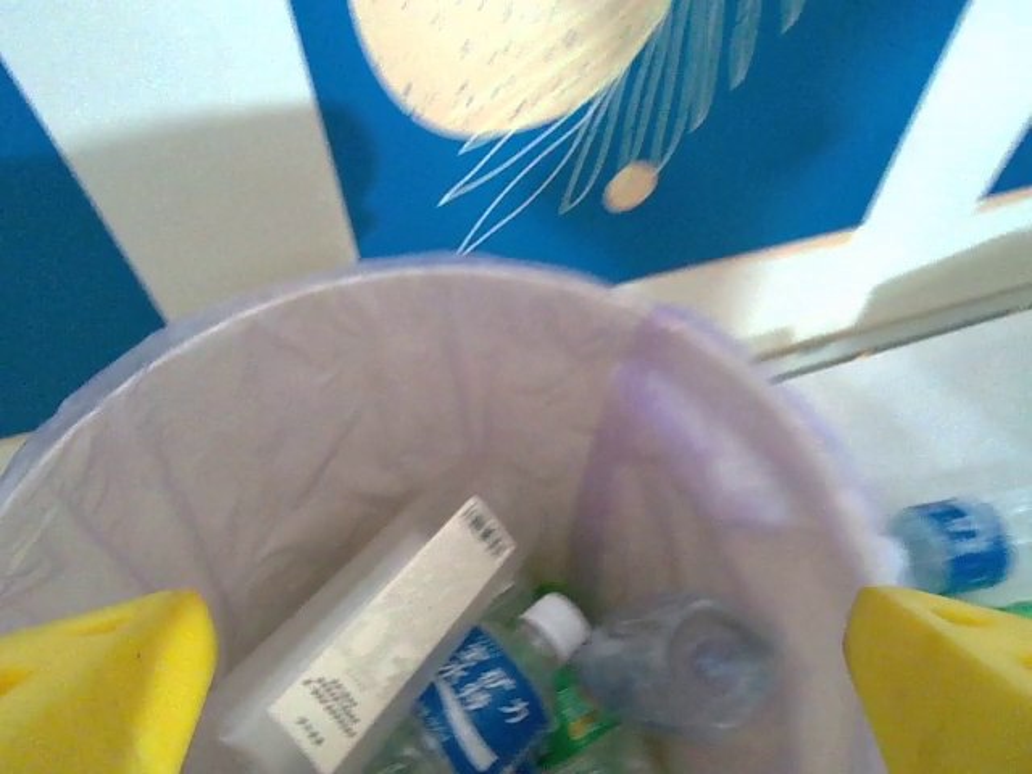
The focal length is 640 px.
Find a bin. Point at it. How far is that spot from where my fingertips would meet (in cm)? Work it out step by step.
Where the fingertips would meet: at (527, 622), depth ≈ 9.4 cm
Bin: at (237, 455), depth ≈ 27.0 cm
Ahead = object depth - fingertip depth = 27.0 - 9.4 = 17.6 cm
Right of the fingertips ≈ -12.1 cm
Down from the fingertips ≈ -0.5 cm
Straight-line distance = √(ahead² + right² + down²) = √(17.6² + (-12.1)² + (-0.5)²) = 21.4 cm
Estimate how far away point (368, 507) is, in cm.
34.6
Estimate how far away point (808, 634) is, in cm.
18.9
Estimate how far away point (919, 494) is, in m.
0.517
